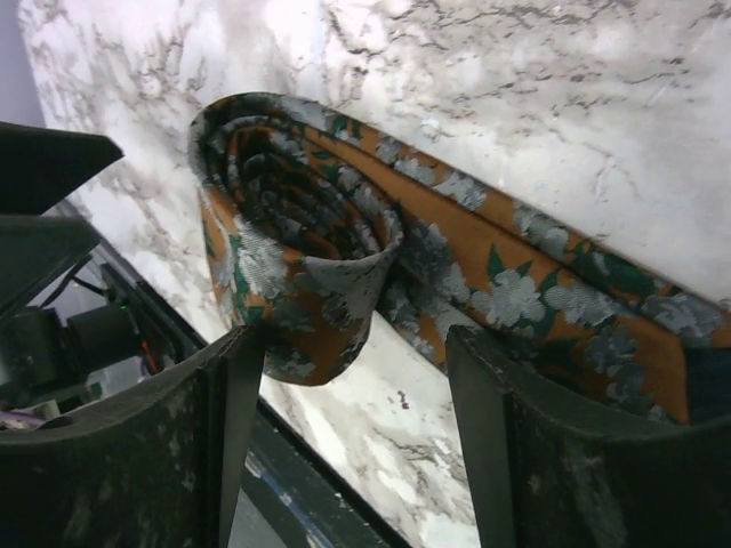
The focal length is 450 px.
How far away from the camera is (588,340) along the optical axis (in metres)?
0.12

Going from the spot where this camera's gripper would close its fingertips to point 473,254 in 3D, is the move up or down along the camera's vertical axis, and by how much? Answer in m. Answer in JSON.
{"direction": "up", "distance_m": 0.027}

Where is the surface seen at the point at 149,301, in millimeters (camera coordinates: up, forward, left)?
(-25, 450, 222)

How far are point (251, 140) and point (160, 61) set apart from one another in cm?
15.5

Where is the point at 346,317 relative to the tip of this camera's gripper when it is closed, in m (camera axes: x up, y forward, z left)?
(0.006, -0.006, 0.001)

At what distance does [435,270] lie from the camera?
0.16m

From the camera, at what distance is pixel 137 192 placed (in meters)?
0.38

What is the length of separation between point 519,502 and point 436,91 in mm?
122

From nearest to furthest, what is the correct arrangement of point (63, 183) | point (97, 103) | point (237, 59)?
point (237, 59)
point (63, 183)
point (97, 103)

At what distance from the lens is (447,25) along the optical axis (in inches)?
5.39

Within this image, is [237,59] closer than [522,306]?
No

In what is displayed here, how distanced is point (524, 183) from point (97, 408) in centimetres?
12.2

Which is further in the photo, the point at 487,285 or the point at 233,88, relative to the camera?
the point at 233,88

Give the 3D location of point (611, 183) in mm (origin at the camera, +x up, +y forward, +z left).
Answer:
(25, 118, -64)

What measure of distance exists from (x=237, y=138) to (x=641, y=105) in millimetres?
134

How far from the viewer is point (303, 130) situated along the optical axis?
0.18 meters

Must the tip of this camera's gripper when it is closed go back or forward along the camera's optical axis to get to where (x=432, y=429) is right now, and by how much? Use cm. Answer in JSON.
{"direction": "forward", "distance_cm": 5.1}

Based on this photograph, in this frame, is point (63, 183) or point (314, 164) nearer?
point (314, 164)

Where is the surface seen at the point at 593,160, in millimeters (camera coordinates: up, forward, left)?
(31, 119, -60)

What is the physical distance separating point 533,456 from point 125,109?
1.258ft

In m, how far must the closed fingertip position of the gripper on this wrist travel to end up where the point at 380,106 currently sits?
0.09

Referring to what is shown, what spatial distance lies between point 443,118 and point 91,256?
540 millimetres

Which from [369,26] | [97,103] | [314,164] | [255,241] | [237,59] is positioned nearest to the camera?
[255,241]

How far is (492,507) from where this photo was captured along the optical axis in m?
0.09

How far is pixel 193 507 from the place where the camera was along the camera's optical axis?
0.09 metres

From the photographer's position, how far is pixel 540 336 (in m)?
0.13

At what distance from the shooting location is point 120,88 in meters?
0.34
